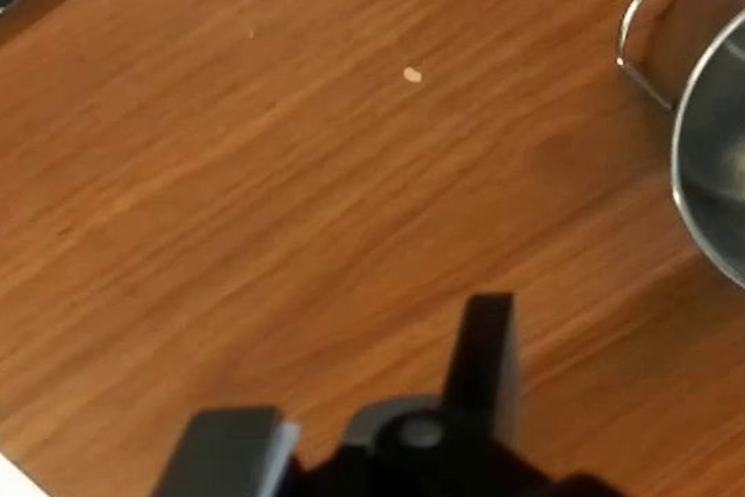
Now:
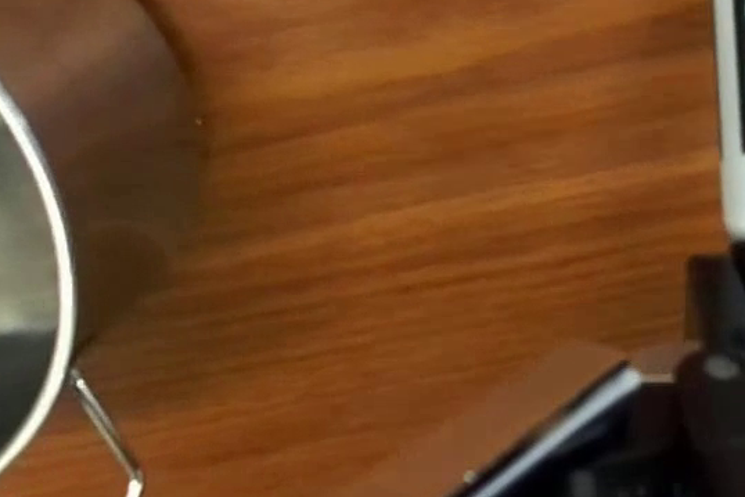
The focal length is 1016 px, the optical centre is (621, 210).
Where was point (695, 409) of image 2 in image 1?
on the gripper
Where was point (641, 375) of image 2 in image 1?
on the gripper
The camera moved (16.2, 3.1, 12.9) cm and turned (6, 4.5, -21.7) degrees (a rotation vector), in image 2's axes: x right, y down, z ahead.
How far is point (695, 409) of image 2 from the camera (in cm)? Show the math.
In image 1: it moves with the camera, so can't triangulate
Depth ≈ 11.6 cm
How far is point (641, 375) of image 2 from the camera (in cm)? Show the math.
In image 1: it moves with the camera, so can't triangulate
Depth ≈ 12.5 cm
